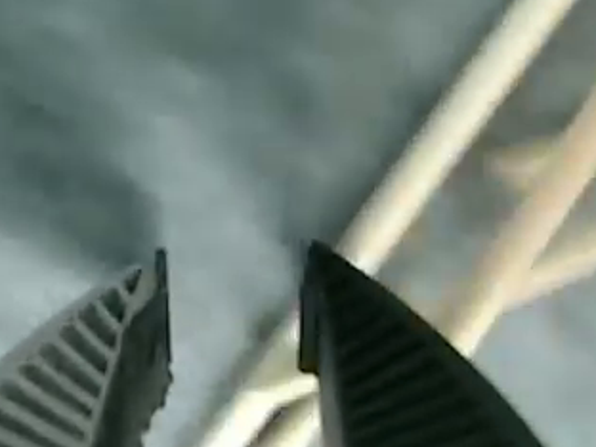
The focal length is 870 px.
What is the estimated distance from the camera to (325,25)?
0.325 feet

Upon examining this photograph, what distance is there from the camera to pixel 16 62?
9.0 cm

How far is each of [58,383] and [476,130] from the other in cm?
6.1

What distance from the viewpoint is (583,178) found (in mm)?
122

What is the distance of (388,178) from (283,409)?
0.161 feet

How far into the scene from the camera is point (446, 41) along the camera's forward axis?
0.348 ft

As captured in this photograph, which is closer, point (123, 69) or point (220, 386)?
point (123, 69)

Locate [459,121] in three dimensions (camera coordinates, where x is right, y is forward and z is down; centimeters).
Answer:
(2.1, 11.2, -1.3)

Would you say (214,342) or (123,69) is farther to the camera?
(214,342)

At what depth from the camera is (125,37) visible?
9.2cm

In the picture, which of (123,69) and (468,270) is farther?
(468,270)

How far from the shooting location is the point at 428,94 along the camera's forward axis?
11.1 centimetres

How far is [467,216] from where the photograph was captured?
0.127m

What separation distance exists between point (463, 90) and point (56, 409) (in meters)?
0.062

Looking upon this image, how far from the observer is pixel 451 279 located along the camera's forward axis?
5.34 inches

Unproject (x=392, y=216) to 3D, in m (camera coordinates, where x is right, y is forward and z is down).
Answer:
(0.013, 0.120, -0.001)

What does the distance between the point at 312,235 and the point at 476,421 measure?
0.037 metres

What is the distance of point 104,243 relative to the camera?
0.111 meters

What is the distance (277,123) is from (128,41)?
0.022 m

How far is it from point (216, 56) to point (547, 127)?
50 millimetres

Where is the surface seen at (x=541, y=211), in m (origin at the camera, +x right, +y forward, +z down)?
(0.034, 0.124, -0.002)
